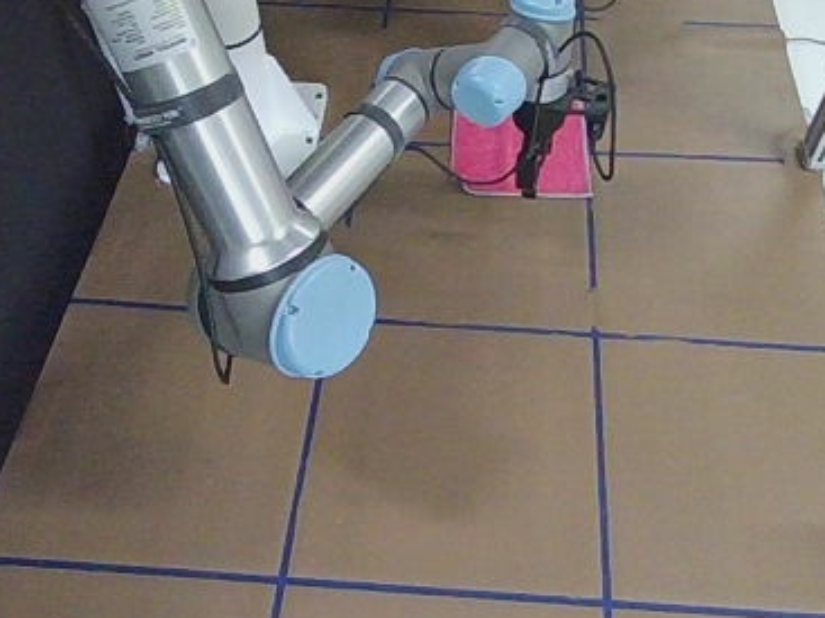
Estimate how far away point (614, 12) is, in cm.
170.1
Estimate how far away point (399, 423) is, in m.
1.148
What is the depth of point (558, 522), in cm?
106.7
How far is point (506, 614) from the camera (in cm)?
100.0
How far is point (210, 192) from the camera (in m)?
0.699
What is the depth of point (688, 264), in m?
1.321
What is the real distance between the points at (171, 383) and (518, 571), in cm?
55.5
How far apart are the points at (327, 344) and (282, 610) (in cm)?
41.0
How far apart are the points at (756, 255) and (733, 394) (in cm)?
27.7
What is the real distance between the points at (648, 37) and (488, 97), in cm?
90.1
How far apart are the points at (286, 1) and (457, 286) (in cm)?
83.9
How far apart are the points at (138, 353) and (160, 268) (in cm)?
16.3
